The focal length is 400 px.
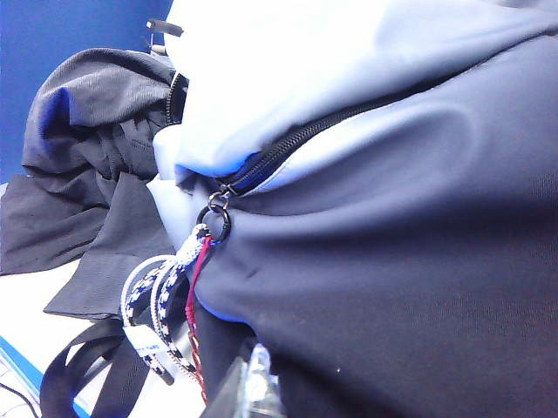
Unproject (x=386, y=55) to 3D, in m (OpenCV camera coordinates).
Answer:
(0.054, -0.080, 0.208)

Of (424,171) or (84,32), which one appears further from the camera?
(84,32)

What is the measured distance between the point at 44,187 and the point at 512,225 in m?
0.47

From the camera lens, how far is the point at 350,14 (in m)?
0.22

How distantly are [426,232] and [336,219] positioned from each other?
0.137 ft

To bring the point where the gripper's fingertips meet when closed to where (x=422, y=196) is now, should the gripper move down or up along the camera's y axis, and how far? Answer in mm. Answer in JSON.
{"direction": "up", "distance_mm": 42}

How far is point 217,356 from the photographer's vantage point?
8.38 inches

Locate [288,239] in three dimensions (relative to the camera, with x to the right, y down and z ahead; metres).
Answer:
(0.002, 0.016, 0.204)

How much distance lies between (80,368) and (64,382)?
15 millimetres

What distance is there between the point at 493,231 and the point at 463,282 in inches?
1.00

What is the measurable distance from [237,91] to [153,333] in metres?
0.17

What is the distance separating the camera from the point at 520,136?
17.2cm

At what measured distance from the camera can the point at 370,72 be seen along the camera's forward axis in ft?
0.68

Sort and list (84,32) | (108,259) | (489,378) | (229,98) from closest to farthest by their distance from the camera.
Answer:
(489,378) → (229,98) → (108,259) → (84,32)

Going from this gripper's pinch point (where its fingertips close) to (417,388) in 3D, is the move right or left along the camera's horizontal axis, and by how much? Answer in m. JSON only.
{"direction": "right", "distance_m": 0.065}

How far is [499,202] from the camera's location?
0.17 m

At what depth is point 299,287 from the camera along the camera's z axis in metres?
0.19

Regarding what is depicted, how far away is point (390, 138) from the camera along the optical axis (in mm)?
186

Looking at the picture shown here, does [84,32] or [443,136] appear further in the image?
[84,32]

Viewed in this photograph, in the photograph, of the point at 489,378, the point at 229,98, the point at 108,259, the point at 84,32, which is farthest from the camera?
the point at 84,32

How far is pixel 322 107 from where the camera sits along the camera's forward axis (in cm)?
20.5

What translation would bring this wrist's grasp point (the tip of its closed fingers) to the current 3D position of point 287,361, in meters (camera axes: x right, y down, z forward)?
(0.010, 0.036, 0.093)

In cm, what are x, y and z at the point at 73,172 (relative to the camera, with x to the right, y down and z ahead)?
(-24.2, -4.0, 45.8)

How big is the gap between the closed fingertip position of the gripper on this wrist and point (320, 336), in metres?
0.09

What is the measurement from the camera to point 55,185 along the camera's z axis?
0.46 m

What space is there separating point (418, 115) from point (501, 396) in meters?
0.12

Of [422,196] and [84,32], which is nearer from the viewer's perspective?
[422,196]
